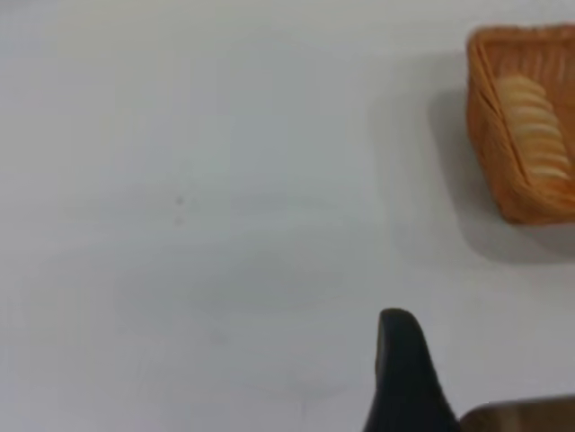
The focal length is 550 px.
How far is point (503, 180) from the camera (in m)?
0.46
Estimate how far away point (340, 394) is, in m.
0.42
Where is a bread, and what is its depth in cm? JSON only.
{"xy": [535, 126], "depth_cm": 48.4}
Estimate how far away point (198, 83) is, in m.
0.57
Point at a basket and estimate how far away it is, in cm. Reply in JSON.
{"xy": [503, 171], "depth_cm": 44.9}
